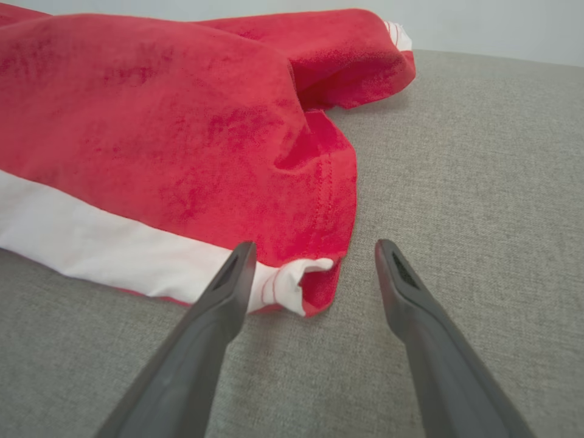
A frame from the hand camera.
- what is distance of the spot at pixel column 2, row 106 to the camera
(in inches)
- The depth is 6.8 inches.
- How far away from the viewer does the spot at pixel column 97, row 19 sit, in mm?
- Its depth is about 165 millimeters.
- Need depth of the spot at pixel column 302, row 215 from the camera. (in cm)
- Estimated at 13.6 centimeters.
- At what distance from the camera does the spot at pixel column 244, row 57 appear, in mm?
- It's 156 millimeters away.
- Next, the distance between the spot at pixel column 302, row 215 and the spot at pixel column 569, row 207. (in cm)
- 13.8 centimeters or so.
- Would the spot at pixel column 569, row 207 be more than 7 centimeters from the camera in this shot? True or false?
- true
